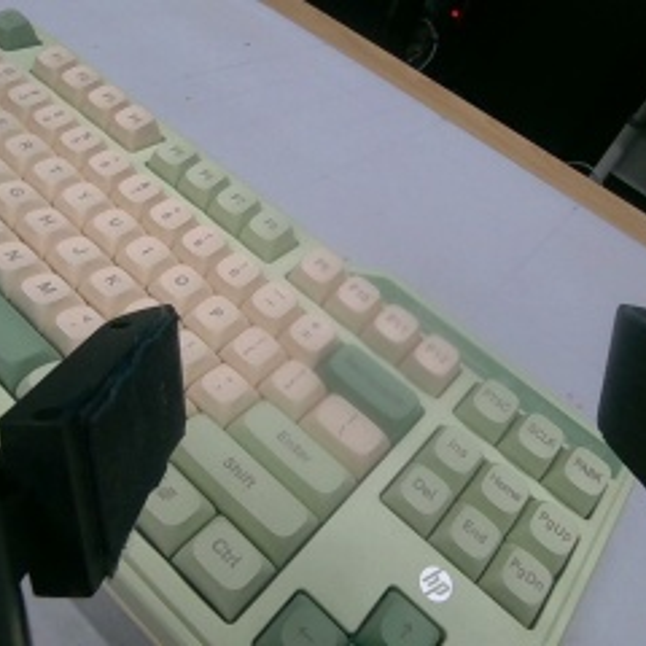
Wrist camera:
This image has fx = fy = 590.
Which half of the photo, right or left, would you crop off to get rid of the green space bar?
left
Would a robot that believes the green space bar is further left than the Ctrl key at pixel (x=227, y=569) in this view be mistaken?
no
